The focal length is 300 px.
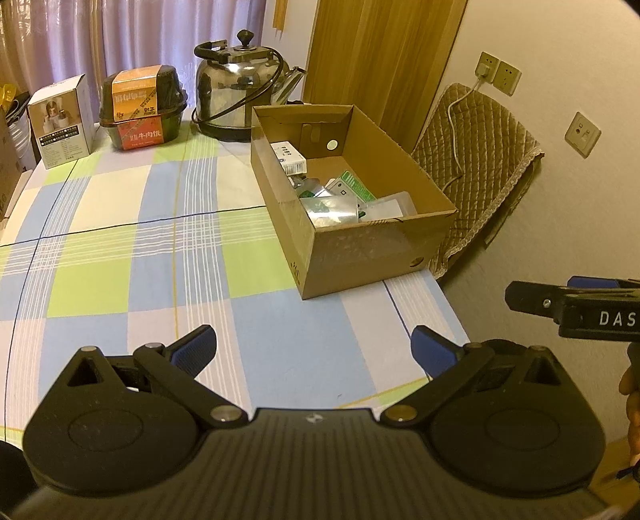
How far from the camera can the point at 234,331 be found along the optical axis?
13.87 inches

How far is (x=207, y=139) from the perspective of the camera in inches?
24.56

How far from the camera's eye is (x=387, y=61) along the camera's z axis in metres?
0.78

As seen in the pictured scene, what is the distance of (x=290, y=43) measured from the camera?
847mm

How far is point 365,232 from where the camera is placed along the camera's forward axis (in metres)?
0.33

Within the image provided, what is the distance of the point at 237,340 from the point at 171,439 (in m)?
0.31

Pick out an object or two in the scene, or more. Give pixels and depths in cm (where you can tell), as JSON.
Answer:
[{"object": "orange label", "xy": [142, 108], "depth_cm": 48.7}, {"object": "open cardboard box", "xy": [372, 256], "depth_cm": 37.2}, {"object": "green packet", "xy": [354, 188], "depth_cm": 42.6}, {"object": "steel kettle", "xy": [240, 102], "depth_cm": 55.5}, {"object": "checked tablecloth", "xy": [120, 248], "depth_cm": 40.0}, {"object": "white carton", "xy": [60, 122]}]

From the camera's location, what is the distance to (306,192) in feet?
1.35

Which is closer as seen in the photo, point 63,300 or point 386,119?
point 63,300

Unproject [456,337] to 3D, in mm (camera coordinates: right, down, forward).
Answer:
(207, 119, 389)

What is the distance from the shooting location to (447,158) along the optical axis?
2.827 ft

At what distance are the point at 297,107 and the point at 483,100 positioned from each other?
0.59m

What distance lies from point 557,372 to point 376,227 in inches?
10.69

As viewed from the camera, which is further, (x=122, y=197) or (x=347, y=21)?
(x=347, y=21)

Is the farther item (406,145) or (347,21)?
(406,145)

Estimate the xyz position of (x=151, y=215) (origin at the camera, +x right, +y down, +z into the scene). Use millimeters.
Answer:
(-280, -68, 454)

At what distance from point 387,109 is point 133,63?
1320 mm

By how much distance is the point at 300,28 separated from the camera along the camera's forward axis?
74.5 centimetres
